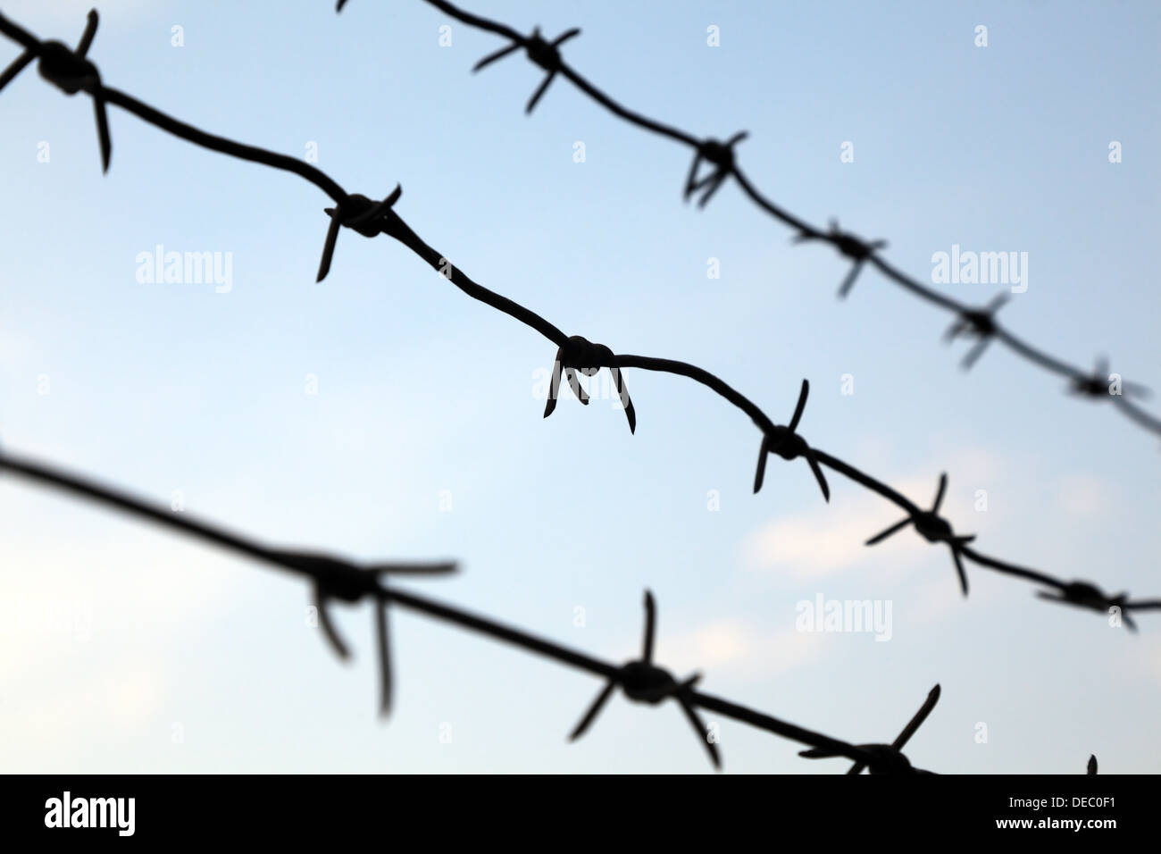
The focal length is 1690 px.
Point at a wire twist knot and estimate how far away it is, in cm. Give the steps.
Location: (650, 688)
Opposite edges: (627, 663), (720, 757)
Apparent size = √((720 - 627)² + (757 - 663)²) = 132 px
Physical size ≈ 2.8 cm
Distance from the camera = focal length · physical size / apparent size = 1690 · 2.8 / 132 = 35.8 cm
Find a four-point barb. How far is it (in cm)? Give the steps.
Location: (352, 591)
Opposite edges: (310, 552), (389, 712)
Apparent size = √((389 - 310)² + (712 - 552)²) = 178 px
Physical size ≈ 3.2 cm
Distance from the camera = focal length · physical size / apparent size = 1690 · 3.2 / 178 = 30.4 cm
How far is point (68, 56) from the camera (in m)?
0.400
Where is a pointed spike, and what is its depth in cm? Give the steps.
Location: (383, 659)
Opposite edges: (380, 601), (386, 715)
Apparent size = √((386 - 380)² + (715 - 601)²) = 114 px
Physical size ≈ 2.0 cm
Distance from the camera = focal length · physical size / apparent size = 1690 · 2.0 / 114 = 29.6 cm
